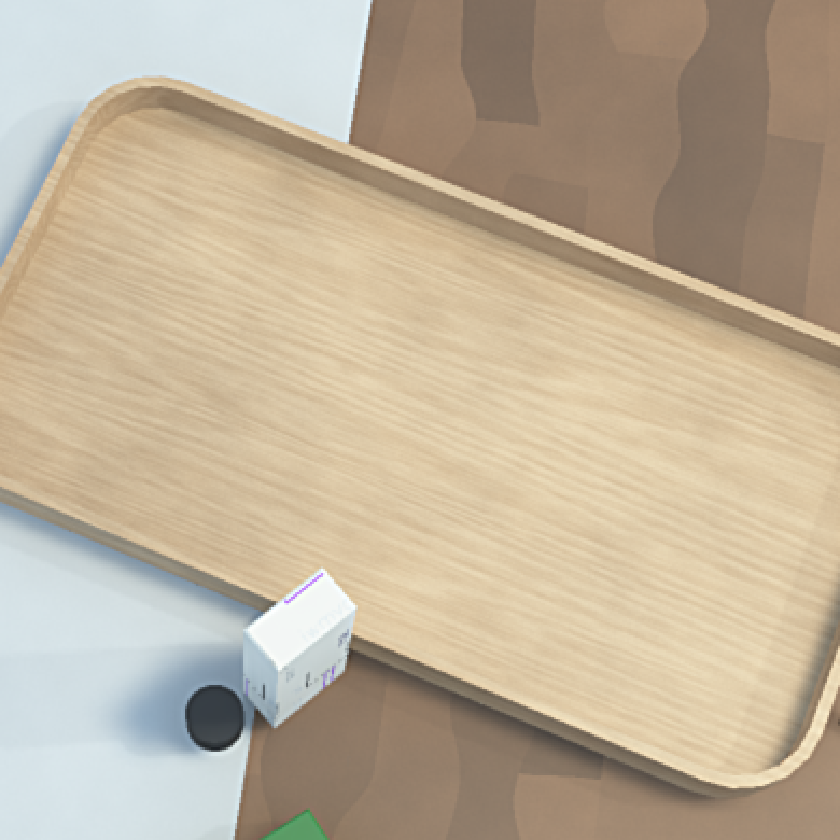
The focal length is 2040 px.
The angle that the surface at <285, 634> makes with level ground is 0 degrees.
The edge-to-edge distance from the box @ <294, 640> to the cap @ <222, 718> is 0.4 cm.
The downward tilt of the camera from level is 69 degrees.
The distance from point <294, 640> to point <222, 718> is 7.1 cm.
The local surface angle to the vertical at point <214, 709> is 90 degrees.
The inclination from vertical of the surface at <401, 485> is 90 degrees.
